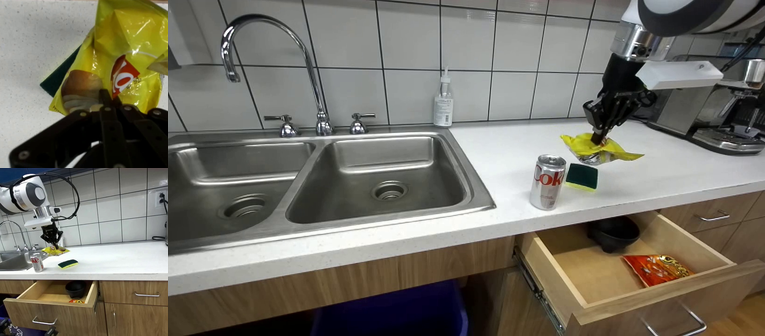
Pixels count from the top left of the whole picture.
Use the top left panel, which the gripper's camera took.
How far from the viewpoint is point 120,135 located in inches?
3.68

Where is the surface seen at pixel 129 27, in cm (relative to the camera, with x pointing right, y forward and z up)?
(3.4, 13.4, 4.2)

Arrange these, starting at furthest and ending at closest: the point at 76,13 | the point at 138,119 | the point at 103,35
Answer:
the point at 76,13 > the point at 103,35 > the point at 138,119

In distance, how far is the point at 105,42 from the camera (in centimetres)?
14.7

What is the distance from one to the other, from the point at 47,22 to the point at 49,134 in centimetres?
19.7

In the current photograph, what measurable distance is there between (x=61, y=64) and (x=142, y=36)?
0.169 metres

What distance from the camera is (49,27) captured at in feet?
0.847

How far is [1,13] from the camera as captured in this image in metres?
0.246

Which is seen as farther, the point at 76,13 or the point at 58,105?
the point at 76,13

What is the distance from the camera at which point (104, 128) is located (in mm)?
100

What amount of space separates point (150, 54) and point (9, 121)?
0.310 metres

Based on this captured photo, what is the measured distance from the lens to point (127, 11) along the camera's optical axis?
0.135 metres

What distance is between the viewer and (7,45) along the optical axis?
27.0 centimetres

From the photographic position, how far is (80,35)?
26.4cm

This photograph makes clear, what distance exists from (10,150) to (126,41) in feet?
1.242

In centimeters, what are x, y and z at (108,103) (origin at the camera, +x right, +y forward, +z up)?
(1.9, 14.0, -1.5)

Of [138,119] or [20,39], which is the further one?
[20,39]

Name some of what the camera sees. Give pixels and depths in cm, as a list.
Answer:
- bag (132, 31): 13.4 cm
- sponge (58, 76): 28.6 cm
